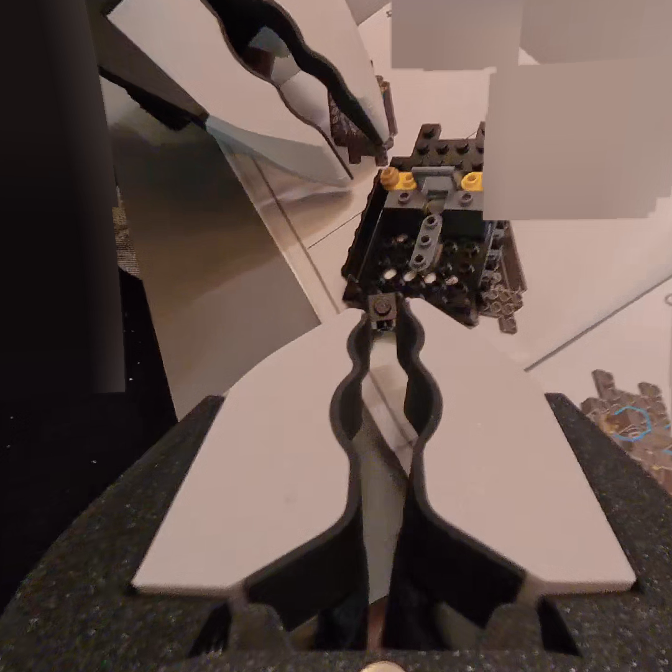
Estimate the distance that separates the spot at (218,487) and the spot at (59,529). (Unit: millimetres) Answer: roughly 127mm
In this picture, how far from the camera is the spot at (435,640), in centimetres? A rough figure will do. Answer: roughly 14cm
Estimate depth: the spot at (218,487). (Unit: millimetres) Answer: roughly 79mm
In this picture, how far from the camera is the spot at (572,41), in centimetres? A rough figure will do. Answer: roughly 19cm
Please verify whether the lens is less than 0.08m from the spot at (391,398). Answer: no
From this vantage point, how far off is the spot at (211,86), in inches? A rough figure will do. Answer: roughly 7in
